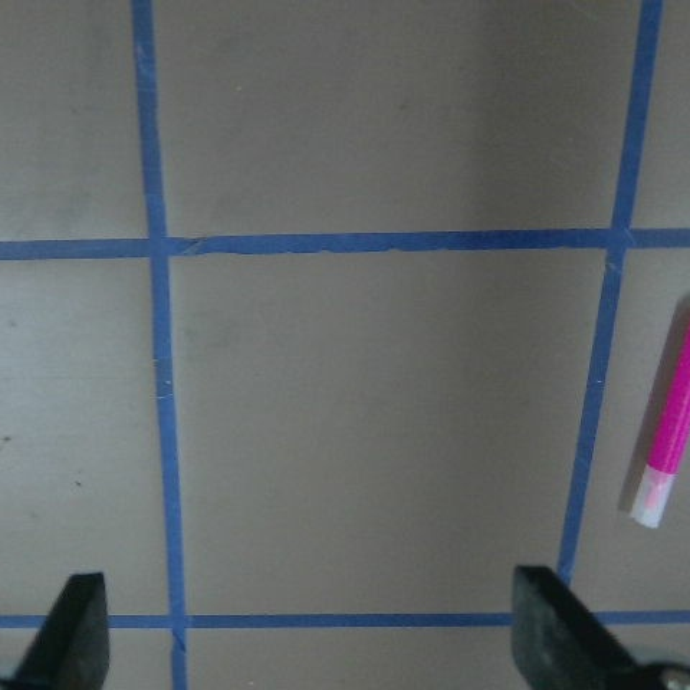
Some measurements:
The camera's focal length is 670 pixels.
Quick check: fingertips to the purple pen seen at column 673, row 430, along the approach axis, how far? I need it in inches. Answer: 8.1 in
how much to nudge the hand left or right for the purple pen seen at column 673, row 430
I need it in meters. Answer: Right 0.217 m
